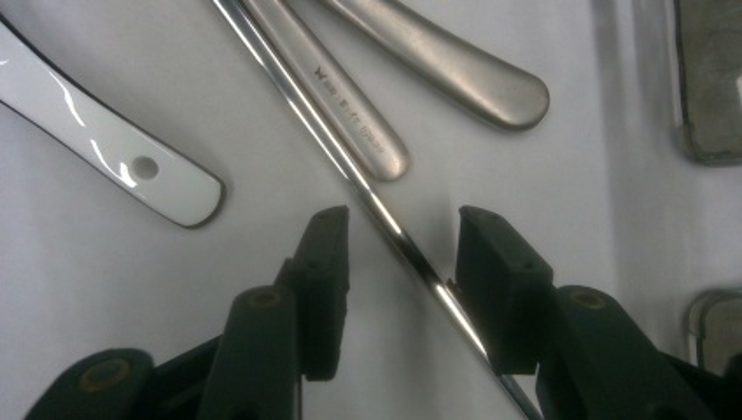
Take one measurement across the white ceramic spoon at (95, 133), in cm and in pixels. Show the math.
Physical size ≈ 1.4 cm
Opposite edges: (80, 154), (112, 110)
Size in pixels = sqrt((112 - 80)^2 + (154 - 110)^2) = 54 px
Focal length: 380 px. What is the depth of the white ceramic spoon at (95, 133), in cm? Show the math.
Depth = focal length * physical size / size in pixels = 380 * 1.4 / 54 = 9.9 cm
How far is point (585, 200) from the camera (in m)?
0.119
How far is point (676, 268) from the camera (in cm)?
12.2
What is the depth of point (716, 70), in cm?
10.5
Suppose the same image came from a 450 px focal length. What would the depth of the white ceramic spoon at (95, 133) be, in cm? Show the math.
Depth = focal length * physical size / size in pixels = 450 * 1.4 / 54 = 11.7 cm
